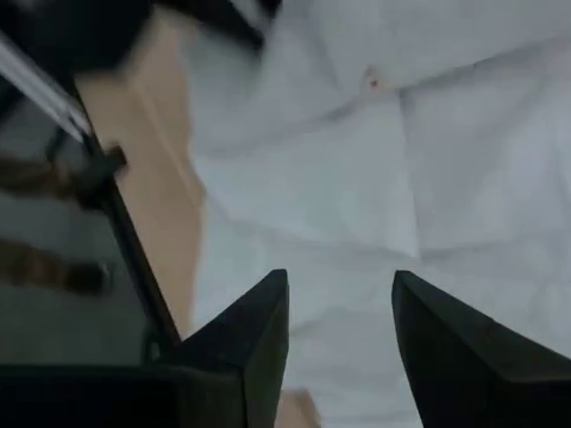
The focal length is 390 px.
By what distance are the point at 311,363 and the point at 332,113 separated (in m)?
0.16

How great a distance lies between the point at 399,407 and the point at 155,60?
33.9 cm

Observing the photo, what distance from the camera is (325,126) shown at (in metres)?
0.26

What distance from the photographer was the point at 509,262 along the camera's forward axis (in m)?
0.20

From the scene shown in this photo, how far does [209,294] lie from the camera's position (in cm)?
27.5

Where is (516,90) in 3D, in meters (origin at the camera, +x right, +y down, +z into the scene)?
(0.132, -0.070, 0.212)

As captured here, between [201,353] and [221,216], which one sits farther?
[221,216]

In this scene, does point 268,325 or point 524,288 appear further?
point 524,288

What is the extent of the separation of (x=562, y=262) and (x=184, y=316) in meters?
0.24

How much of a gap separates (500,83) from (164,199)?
24.9cm

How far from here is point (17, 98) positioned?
427mm

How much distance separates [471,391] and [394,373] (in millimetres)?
163

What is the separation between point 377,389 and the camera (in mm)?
213

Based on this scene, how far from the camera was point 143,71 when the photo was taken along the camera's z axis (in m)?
0.36

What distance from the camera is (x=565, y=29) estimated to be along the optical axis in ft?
0.68

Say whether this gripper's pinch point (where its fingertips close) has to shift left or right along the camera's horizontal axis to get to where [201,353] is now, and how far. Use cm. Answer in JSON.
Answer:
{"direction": "left", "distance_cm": 2.9}

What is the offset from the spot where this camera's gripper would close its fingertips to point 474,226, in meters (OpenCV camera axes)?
(0.089, -0.012, 0.100)

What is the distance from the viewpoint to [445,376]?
0.233 ft

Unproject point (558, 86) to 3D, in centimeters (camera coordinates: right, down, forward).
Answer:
(15.0, -7.0, 20.3)

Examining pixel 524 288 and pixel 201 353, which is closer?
pixel 201 353

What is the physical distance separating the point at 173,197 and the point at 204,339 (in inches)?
10.13

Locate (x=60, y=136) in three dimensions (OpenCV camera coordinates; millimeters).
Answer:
(-221, -76, 387)

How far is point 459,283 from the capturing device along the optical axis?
0.674 feet

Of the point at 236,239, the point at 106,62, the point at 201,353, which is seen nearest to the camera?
the point at 201,353

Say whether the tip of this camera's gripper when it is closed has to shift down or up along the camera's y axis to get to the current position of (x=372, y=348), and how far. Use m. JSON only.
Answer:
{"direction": "down", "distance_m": 0.058}

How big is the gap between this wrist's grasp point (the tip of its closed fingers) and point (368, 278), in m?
0.13

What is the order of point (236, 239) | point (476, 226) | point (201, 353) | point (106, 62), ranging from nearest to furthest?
point (201, 353), point (106, 62), point (476, 226), point (236, 239)
